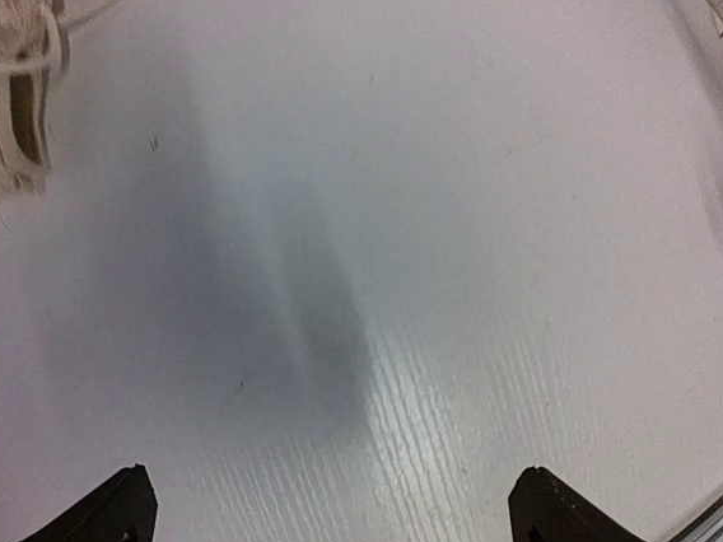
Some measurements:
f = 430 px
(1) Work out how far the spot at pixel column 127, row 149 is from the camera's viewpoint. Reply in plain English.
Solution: The depth is 18 centimeters.
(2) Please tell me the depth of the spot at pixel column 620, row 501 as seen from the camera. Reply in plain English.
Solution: Depth: 21 centimeters.
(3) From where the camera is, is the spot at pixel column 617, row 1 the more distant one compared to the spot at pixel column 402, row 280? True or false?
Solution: True
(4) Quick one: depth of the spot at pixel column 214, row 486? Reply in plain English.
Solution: It's 18 centimeters away.
